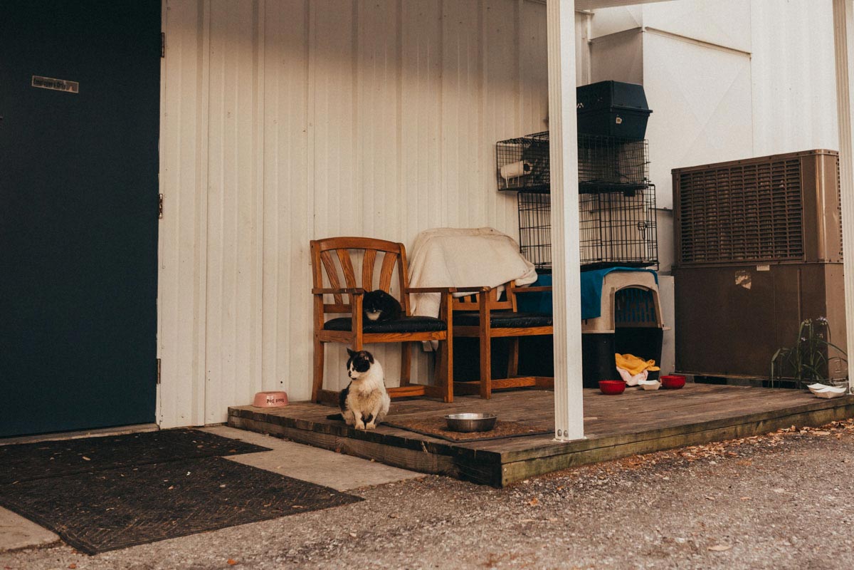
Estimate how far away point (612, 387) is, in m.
4.762
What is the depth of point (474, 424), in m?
3.359
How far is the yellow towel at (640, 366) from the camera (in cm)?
522.1
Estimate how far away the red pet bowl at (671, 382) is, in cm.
502.7
